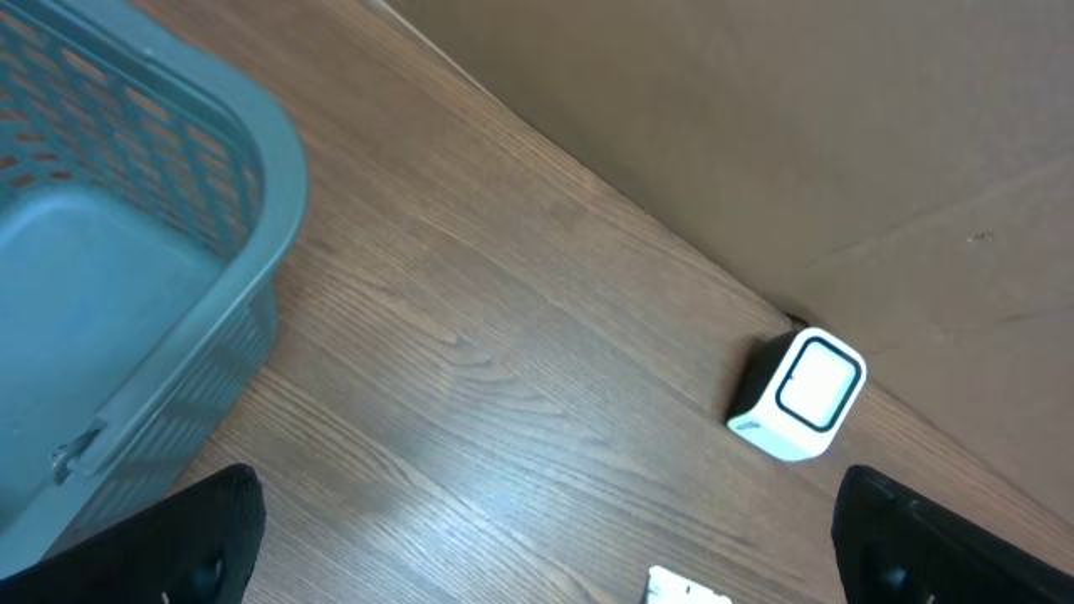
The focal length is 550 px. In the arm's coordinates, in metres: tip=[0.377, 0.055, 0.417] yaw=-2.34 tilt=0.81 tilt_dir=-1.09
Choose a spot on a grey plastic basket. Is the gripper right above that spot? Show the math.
Grey plastic basket: at (155, 160)
Spot straight below the gripper: (385, 477)
Offset right in the image: about -0.173 m
Offset up in the image: about 0.194 m
Image right, in the arm's axes = (cos(yaw), sin(yaw)) = (cos(-2.34), sin(-2.34)) = (-0.696, -0.718)
Image up, in the arm's axes = (-sin(yaw), cos(yaw)) = (0.718, -0.696)
Move = offset right * image right + offset up * image up = -0.173 * (-0.696, -0.718) + 0.194 * (0.718, -0.696) = (0.260, -0.011) m
New position = tip + move = (0.377, 0.055) + (0.260, -0.011) = (0.637, 0.044) m
Length of the move = sqrt(0.260^2 + (-0.011)^2) = 0.260 m
Lined up (within 0.02 m)? 0.260 >= 0.02, so no
